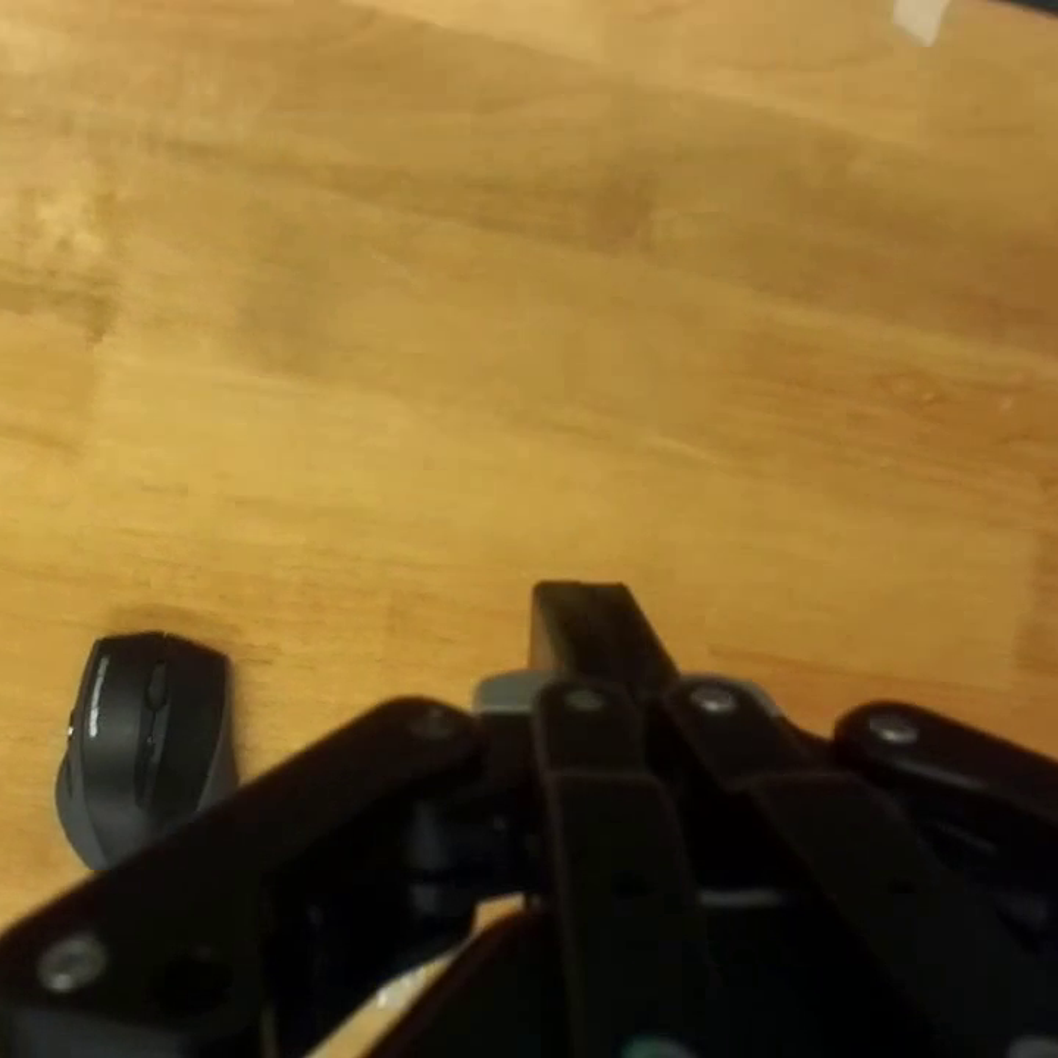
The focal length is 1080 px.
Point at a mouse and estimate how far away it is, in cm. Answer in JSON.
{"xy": [150, 769], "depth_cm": 40.5}
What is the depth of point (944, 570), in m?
0.490
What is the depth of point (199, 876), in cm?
9.6
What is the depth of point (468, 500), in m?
0.454
